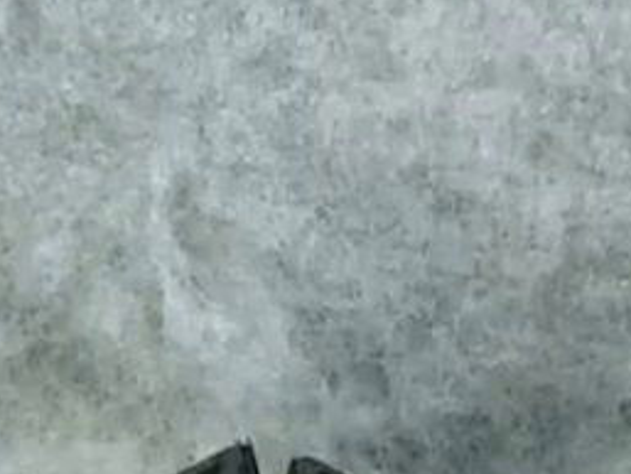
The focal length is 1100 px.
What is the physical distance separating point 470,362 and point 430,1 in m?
0.06

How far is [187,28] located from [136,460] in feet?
0.22

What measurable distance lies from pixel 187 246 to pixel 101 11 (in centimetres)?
4.0

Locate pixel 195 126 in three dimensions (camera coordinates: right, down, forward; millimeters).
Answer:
(-18, -17, 172)

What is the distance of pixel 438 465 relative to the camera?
16.1 centimetres

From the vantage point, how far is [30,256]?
6.68 inches

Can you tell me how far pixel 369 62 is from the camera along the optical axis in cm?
16.9

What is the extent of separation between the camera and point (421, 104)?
0.17 meters

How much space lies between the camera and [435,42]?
0.554 ft

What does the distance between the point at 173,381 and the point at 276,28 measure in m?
0.06

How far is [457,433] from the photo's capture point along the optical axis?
16.1 centimetres

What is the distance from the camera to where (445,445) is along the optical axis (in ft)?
0.53

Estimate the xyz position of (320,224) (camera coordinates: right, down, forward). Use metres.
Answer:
(0.001, -0.002, 0.165)

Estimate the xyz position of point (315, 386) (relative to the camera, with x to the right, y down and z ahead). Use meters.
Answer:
(0.000, 0.022, 0.164)

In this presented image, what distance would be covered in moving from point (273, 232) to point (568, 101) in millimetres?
48

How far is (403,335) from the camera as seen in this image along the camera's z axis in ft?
0.53

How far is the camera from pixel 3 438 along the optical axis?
0.540 feet

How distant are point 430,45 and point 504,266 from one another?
0.116ft
